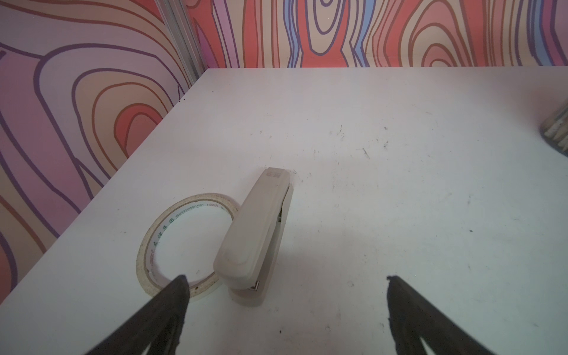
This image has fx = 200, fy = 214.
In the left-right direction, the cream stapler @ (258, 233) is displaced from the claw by 2 cm to the left.
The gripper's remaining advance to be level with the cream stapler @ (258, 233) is 5 cm.
